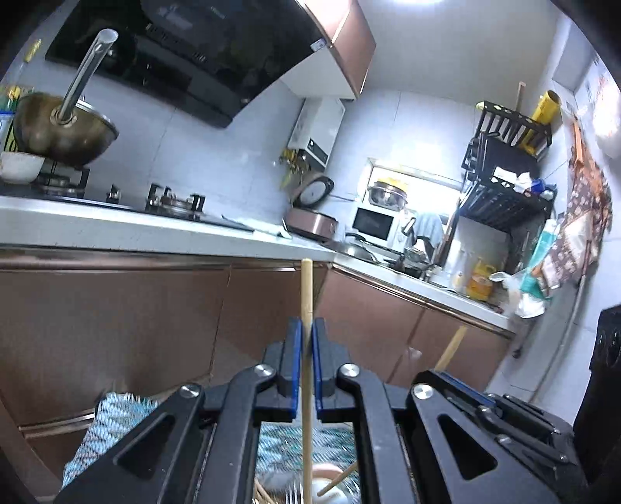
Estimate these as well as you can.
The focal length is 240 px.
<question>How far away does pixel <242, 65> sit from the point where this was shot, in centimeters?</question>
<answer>The depth is 62.3 centimeters.</answer>
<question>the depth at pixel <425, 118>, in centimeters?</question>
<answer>Maybe 135.8 centimeters.</answer>
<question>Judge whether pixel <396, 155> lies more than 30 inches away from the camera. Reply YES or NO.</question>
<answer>YES.</answer>
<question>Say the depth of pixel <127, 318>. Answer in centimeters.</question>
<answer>Approximately 31.4 centimeters.</answer>
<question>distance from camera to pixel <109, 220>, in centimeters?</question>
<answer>It's 24.3 centimeters away.</answer>
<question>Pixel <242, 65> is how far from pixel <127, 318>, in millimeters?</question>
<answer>Best guess: 870 millimeters.</answer>
